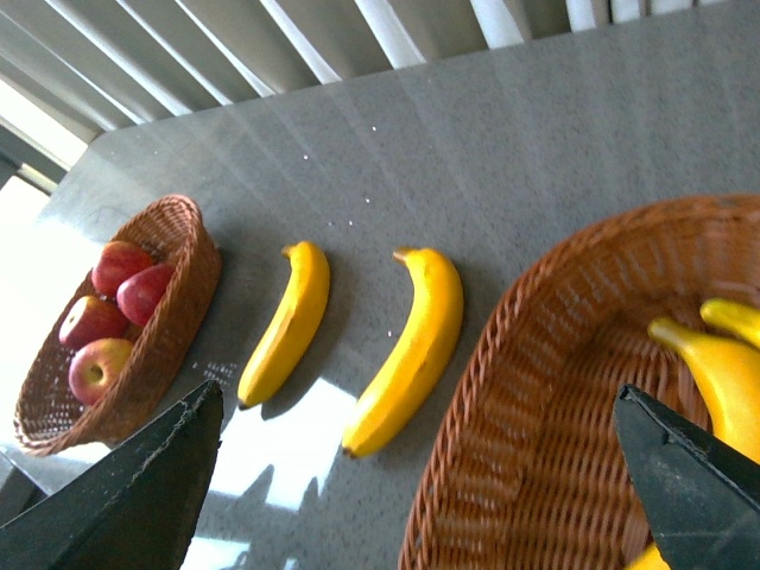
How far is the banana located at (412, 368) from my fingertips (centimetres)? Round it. About 25 centimetres.
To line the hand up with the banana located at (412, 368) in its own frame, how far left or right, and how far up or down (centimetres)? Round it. 2 centimetres right / 16 centimetres down.
